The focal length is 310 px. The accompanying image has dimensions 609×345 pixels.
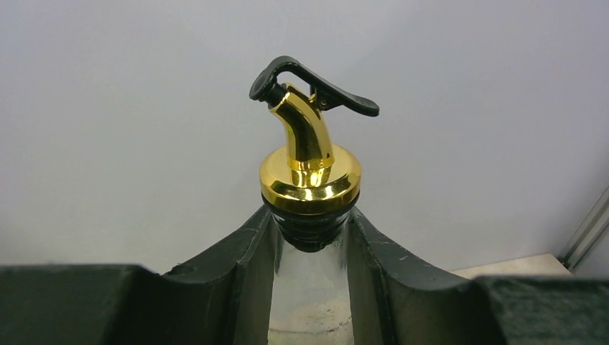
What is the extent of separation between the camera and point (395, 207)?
502 millimetres

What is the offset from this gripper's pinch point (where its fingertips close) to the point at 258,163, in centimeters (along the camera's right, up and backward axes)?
(-6.7, 3.1, -25.7)

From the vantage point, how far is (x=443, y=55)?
0.366 metres

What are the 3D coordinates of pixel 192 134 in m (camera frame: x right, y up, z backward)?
(-0.138, 0.045, -0.366)

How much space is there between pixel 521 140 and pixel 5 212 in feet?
2.329

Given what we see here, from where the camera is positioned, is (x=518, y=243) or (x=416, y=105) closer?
(x=416, y=105)

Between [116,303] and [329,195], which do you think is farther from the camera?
[329,195]

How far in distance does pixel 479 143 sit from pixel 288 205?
1.441 feet

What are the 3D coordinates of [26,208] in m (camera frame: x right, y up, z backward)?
(-0.352, -0.044, -0.381)

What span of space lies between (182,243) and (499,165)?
19.94 inches

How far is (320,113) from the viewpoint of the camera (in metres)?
0.100

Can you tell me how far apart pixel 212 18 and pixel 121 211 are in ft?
0.915

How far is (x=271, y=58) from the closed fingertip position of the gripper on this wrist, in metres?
0.235

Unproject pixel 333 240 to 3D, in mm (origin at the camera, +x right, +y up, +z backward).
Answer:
(9, -26, -119)

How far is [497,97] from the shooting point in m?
0.414

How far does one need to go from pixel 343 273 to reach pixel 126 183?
357 mm

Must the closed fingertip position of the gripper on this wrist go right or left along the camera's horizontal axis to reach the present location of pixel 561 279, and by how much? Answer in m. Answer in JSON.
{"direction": "right", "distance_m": 0.027}

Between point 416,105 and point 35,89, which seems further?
point 416,105

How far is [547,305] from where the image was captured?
0.101 feet

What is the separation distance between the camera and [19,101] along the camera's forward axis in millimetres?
310

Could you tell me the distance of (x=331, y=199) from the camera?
101 millimetres

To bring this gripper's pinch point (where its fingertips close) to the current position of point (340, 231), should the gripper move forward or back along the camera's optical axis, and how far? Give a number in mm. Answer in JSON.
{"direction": "back", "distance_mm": 29}

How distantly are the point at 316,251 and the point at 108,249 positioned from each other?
0.445 meters

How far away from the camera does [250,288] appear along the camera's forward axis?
7.6 centimetres

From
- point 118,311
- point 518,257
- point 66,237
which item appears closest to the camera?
point 118,311

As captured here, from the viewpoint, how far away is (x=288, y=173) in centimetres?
10.5

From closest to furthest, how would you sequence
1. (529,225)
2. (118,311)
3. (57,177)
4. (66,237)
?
1. (118,311)
2. (57,177)
3. (66,237)
4. (529,225)
